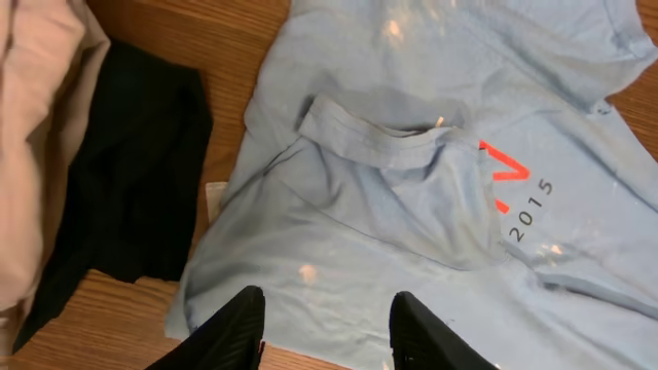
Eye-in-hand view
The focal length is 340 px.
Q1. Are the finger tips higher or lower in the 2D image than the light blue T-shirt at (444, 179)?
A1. Lower

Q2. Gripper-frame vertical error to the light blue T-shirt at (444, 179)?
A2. 1.8 in down

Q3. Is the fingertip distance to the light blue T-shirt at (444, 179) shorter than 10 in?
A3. Yep

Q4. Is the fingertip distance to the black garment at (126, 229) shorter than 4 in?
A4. Nope

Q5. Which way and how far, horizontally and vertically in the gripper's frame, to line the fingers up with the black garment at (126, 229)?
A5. 5.8 in left; 2.5 in down

